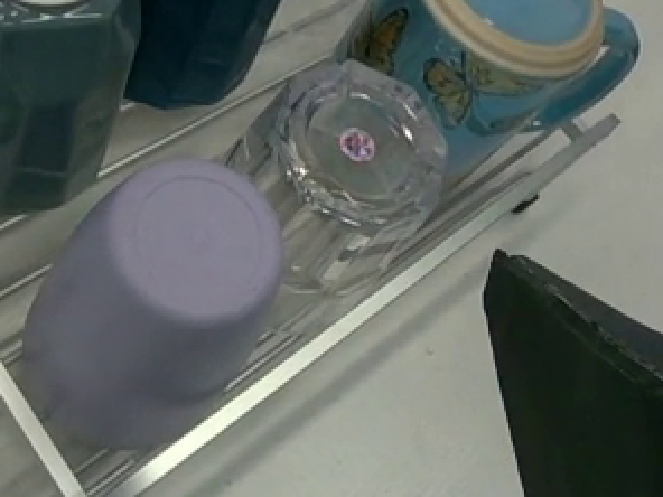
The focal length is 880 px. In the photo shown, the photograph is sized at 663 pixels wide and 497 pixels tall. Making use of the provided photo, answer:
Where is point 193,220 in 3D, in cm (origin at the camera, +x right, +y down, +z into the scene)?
(-3.9, -0.8, 24.7)

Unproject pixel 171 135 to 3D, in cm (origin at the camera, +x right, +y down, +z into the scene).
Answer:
(-8.0, -5.7, 43.0)

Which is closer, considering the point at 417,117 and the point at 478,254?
the point at 417,117

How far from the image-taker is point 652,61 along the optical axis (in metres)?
0.595

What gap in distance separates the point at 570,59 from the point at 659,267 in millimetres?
238

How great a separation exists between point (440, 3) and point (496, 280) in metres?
0.190

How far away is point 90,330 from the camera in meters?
0.255

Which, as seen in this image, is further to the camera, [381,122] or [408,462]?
[408,462]

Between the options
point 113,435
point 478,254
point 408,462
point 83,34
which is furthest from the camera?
point 478,254

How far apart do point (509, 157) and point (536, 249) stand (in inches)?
2.19

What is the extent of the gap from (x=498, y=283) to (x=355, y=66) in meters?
0.186

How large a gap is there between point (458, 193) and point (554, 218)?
7.0 centimetres

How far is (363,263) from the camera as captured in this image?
1.054 feet

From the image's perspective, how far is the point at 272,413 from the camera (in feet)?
1.306

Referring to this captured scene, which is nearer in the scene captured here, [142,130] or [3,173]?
[3,173]

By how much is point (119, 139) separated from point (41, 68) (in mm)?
160

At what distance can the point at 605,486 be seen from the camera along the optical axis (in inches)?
4.23

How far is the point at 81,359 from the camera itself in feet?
0.880

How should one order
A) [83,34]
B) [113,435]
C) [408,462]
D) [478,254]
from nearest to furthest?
[83,34] < [113,435] < [408,462] < [478,254]

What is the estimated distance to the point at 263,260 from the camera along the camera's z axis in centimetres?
25.1

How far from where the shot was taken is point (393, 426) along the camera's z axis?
41.8 centimetres

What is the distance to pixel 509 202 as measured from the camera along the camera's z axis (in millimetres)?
372

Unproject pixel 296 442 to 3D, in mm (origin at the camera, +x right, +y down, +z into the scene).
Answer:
(-16, 85, 397)
